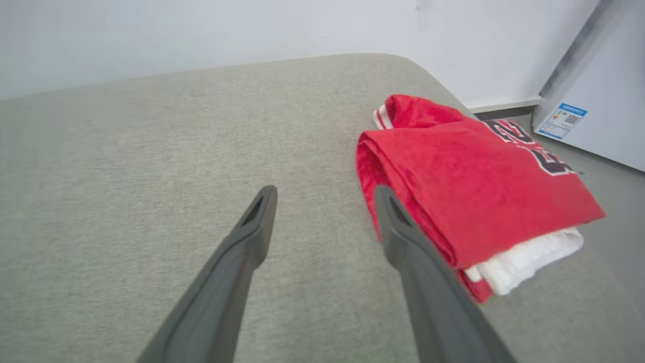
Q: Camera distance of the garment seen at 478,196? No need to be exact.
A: 170mm
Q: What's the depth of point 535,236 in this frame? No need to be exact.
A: 152mm
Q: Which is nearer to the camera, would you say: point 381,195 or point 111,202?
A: point 381,195
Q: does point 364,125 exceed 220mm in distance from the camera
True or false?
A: true
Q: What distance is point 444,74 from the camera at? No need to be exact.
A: 660mm
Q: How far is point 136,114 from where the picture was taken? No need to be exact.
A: 283mm
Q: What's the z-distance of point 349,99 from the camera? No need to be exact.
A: 303mm
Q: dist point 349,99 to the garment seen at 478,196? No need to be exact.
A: 188mm
